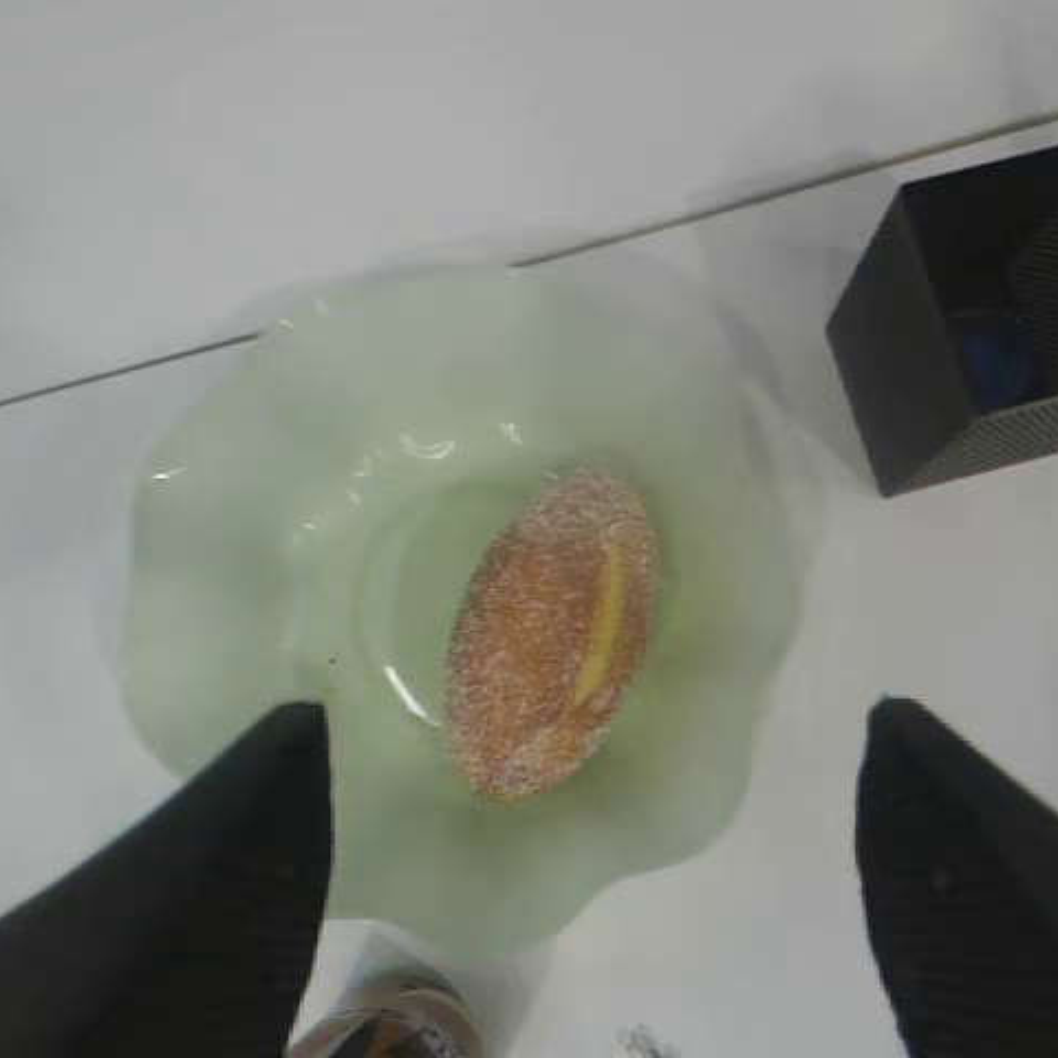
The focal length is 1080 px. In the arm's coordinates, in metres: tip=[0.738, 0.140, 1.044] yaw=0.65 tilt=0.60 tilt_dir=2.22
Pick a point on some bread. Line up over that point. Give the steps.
Bread: at (547, 644)
Where the gripper would land: (586, 764)
Gap right in the picture ~ -0.013 m
Gap up in the picture ~ 0.035 m
Picture right, in the arm's axes = (cos(yaw), sin(yaw)) = (cos(0.65), sin(0.65)) = (0.796, 0.605)
Picture up, in the arm's axes = (-sin(yaw), cos(yaw)) = (-0.605, 0.796)
Move = gap right * picture right + gap up * picture up = -0.013 * (0.796, 0.605) + 0.035 * (-0.605, 0.796) = (-0.032, 0.020) m
New position = tip + move = (0.738, 0.140) + (-0.032, 0.020) = (0.706, 0.160) m
Length of the move = sqrt((-0.032)**2 + 0.020**2) = 0.038 m
Lined up before the move (within 0.02 m)? 0.038 >= 0.02, so no
